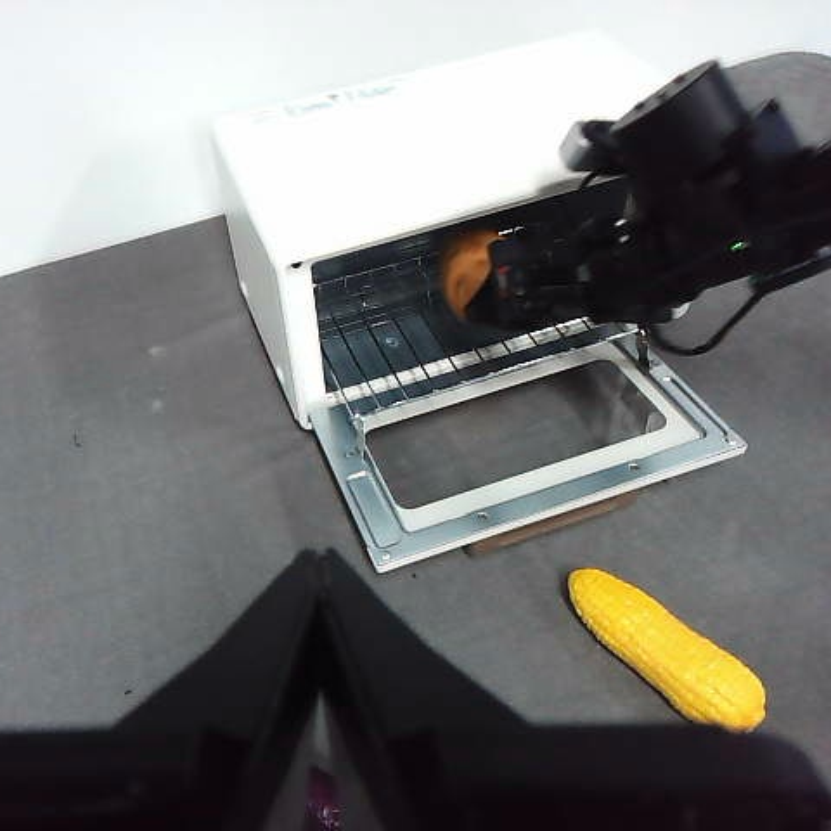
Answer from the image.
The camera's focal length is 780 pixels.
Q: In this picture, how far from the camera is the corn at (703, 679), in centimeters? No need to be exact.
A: 47
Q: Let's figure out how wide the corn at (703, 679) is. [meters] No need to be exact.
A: 0.04
